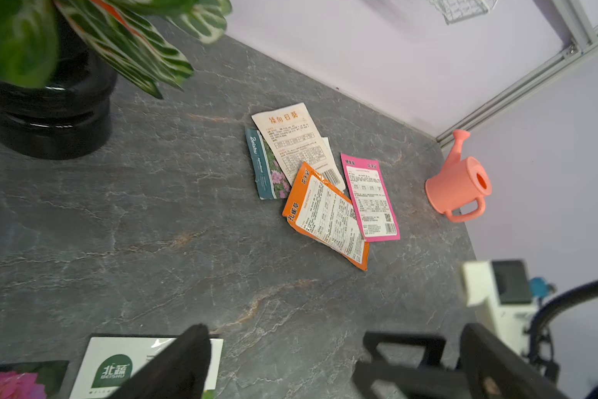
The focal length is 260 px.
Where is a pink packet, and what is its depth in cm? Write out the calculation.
Position in the image: (374, 211)
Opposite edges: (359, 158), (382, 240)
Size in pixels = sqrt((382 - 359)^2 + (240 - 158)^2) = 85 px
Real size ≈ 16.8 cm
Distance = focal length * real size / size in pixels = 260 * 16.8 / 85 = 51.4 cm
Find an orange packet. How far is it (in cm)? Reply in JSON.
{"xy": [320, 212], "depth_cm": 42.8}
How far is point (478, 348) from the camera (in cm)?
8.5
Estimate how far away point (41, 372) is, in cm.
20.7
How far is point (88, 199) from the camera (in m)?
0.267
